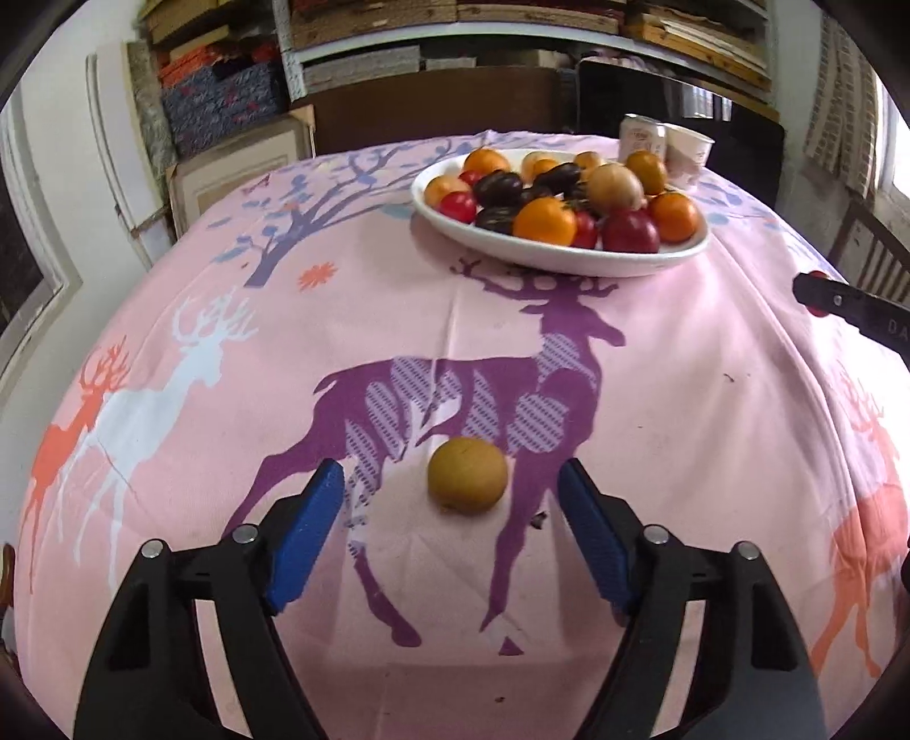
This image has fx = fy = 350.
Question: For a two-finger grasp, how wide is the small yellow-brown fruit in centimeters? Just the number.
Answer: 2.9

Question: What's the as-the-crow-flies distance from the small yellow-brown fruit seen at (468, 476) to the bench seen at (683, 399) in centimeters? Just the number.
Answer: 11.9

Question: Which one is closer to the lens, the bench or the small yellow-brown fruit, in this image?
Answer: small yellow-brown fruit

